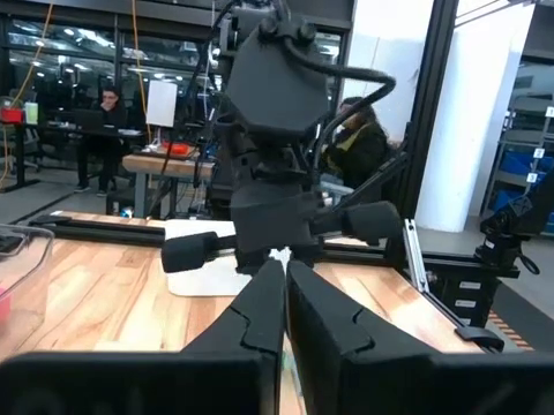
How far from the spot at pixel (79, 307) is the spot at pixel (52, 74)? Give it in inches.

170.3 inches.

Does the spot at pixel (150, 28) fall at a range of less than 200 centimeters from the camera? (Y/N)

N.

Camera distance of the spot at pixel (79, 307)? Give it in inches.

18.6 inches.

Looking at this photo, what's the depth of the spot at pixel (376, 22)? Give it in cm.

421.3 centimeters.

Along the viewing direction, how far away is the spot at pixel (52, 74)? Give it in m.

3.867 meters.

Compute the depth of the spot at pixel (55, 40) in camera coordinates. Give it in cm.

383.5 centimeters.

